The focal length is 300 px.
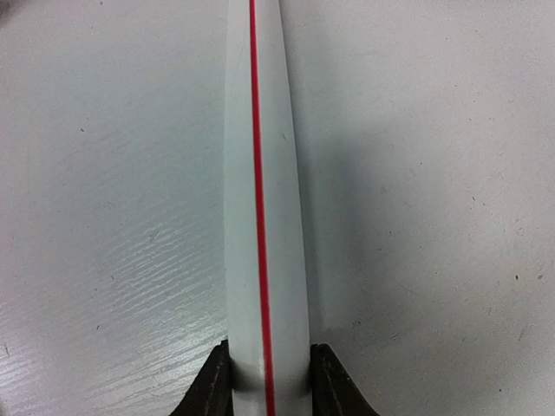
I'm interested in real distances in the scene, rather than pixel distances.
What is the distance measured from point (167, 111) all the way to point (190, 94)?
1.3 centimetres

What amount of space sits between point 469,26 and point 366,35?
3.30 inches

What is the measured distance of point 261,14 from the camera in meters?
0.134

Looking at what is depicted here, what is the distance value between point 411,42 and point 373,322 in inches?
5.57

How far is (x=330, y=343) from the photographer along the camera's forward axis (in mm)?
96

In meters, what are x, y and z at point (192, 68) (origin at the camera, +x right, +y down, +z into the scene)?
(-0.038, -0.067, 0.129)

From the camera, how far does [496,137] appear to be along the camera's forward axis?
0.116 meters

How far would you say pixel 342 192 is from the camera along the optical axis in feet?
0.363

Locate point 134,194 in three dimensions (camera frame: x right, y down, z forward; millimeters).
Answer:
(-55, -6, 113)

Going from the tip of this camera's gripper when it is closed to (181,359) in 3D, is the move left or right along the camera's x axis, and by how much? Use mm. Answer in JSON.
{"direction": "left", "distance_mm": 35}

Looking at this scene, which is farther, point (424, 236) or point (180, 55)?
point (180, 55)

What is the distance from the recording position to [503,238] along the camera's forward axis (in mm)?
104

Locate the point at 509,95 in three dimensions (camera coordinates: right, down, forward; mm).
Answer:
(135, -64, 124)

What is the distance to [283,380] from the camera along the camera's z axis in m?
0.086

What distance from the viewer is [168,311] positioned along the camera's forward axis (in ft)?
0.330

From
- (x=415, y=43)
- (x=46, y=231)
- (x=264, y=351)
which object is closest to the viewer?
(x=264, y=351)

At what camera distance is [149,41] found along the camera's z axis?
0.137 metres

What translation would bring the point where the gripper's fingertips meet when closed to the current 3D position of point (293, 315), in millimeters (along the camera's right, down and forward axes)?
(5, -16, 1)

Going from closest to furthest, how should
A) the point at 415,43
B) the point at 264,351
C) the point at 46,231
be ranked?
the point at 264,351 → the point at 46,231 → the point at 415,43

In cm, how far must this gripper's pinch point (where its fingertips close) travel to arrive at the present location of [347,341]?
2.5

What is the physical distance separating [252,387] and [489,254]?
0.351ft

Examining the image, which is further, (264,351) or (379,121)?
(379,121)

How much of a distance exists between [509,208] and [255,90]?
0.127 m

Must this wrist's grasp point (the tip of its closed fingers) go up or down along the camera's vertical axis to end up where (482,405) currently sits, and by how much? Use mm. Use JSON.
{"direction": "down", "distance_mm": 33}

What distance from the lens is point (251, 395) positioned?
0.085 meters

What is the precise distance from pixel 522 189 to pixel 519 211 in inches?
0.51

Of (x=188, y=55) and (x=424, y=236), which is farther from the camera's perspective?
(x=188, y=55)
